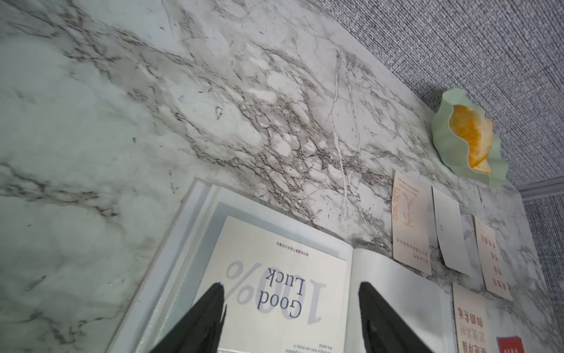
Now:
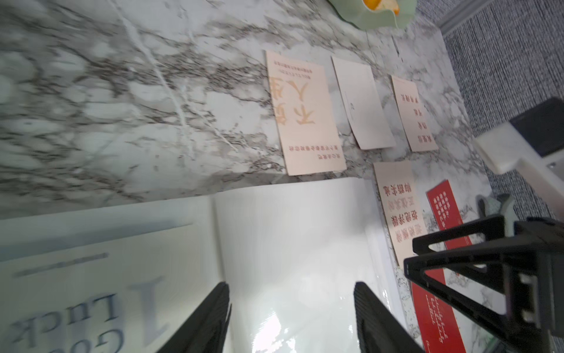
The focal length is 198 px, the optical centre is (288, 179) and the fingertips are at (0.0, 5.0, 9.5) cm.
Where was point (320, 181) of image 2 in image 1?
[413, 273]
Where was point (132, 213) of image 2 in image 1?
[318, 236]
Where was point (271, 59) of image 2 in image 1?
[396, 175]
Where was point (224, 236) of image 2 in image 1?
[356, 279]
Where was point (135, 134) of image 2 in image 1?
[324, 192]
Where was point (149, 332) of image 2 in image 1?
[311, 316]
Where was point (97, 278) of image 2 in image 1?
[300, 266]
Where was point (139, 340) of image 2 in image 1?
[306, 317]
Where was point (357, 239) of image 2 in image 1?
[436, 339]
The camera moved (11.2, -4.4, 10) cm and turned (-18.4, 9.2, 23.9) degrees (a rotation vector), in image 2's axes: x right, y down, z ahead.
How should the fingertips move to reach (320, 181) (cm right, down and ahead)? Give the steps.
Match in image 1: (413, 273)
Lens distortion: small
Corrected for the turn = (413, 273) rotated by (18.4, -9.2, -23.9) degrees = (379, 157)
Disparity in x = 379 − 320 = 59 px
Pixels from centre = 379 − 288 = 91 px
Depth = (focal length × move right − pixels from centre × move ahead) / disparity = (198 × 11.2 − 91 × 10) / 59 = (2217.6 − 910) / 59 = 1307.6 / 59 = 22.2 cm
Right of the camera = (x − centre x) × depth / focal length = (320 − 288) × 22.2 / 198 = 3.6 cm
Down from the camera = (y − centre y) × depth / focal length = (181 − 179) × 22.2 / 198 = 0.2 cm
From the fingertips = (right, down, depth) − fingertips = (3.6, 0.2, 22.2) − (0.0, 5.0, 9.5) = (3.6, -4.8, 12.7) cm
If I closed now, would that point be between the fingertips? no
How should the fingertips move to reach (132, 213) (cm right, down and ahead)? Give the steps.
Match in image 1: (318, 236)
Lens distortion: small
Corrected for the turn = (318, 236) rotated by (18.4, -9.2, -23.9) degrees = (293, 162)
Disparity in x = 293 − 132 = 161 px
Pixels from centre = 293 − 288 = 5 px
Depth = (focal length × move right − pixels from centre × move ahead) / disparity = (198 × 11.2 − 5 × 10) / 161 = (2217.6 − 50) / 161 = 2167.6 / 161 = 13.5 cm
Right of the camera ≈ -10.7 cm
Down from the camera ≈ 2.1 cm
From the fingertips = (right, down, depth) − fingertips = (-10.7, 2.1, 13.5) − (0.0, 5.0, 9.5) = (-10.7, -2.9, 4.0) cm
If I closed now, would that point be between the fingertips? no
